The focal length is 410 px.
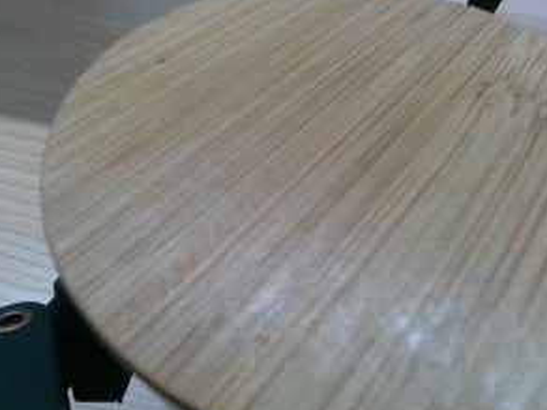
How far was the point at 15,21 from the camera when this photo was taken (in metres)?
0.30

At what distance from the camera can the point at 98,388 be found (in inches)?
3.10

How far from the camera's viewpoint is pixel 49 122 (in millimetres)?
221

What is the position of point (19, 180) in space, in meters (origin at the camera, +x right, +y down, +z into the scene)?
(-0.125, -0.012, 0.195)

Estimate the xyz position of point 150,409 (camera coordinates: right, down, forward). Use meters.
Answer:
(-0.041, 0.068, 0.133)

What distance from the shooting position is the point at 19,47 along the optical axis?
0.27 metres

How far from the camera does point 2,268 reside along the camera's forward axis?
16.3cm

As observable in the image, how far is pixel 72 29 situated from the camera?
294 millimetres

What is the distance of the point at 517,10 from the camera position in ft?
1.15

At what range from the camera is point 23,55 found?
0.27 meters

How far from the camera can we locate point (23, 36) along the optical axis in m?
0.28
